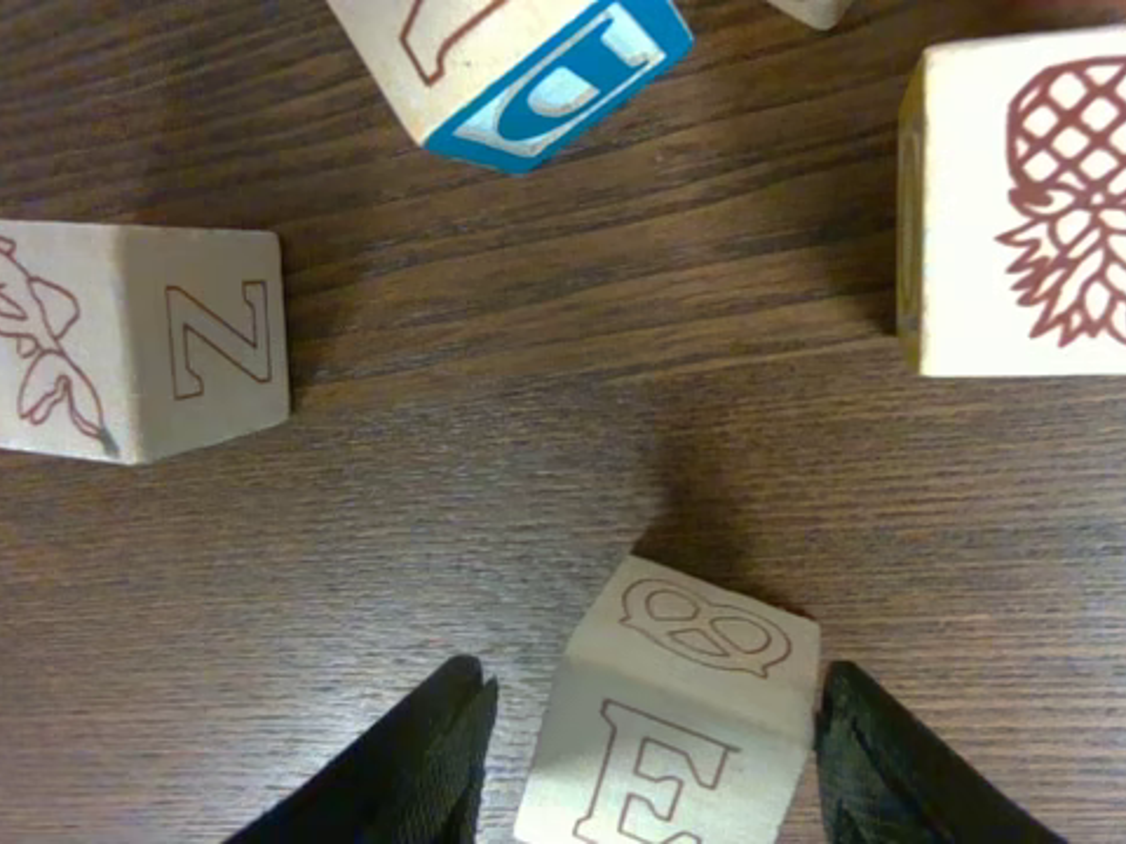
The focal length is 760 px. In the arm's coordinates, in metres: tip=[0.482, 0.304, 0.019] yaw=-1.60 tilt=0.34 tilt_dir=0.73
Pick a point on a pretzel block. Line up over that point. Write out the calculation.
Pretzel block: at (672, 749)
Where the gripper would land: (646, 699)
Offset right in the image ≈ 0.005 m
Offset up in the image ≈ -0.001 m
Image right, in the arm's axes = (cos(yaw), sin(yaw)) = (cos(-1.60), sin(-1.60)) = (-0.029, -1.000)
Image up, in the arm's axes = (-sin(yaw), cos(yaw)) = (1.000, -0.029)
Move = offset right × image right + offset up × image up = 0.005 × (-0.029, -1.000) + (-0.001) × (1.000, -0.029) = (-0.001, -0.005) m
Goal = tip + move = (0.482, 0.304) + (-0.001, -0.005) = (0.481, 0.299) m
Length of the move = √((-0.001)² + (-0.005)²) = 0.005 m
Lined up before moving (within 0.02 m)? 0.005 < 0.02, so yes
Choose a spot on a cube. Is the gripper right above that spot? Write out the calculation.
Cube: at (116, 317)
Where the gripper would land: (646, 699)
Offset right in the image ≈ -0.066 m
Offset up in the image ≈ 0.047 m
Image right, in the arm's axes = (cos(yaw), sin(yaw)) = (cos(-1.60), sin(-1.60)) = (-0.029, -1.000)
Image up, in the arm's axes = (-sin(yaw), cos(yaw)) = (1.000, -0.029)
Move = offset right × image right + offset up × image up = -0.066 × (-0.029, -1.000) + 0.047 × (1.000, -0.029) = (0.049, 0.065) m
Goal = tip + move = (0.482, 0.304) + (0.049, 0.065) = (0.531, 0.369) m
Length of the move = √(0.049² + 0.065²) = 0.081 m
Lined up (within 0.02 m)? 0.081 ≥ 0.02, so no
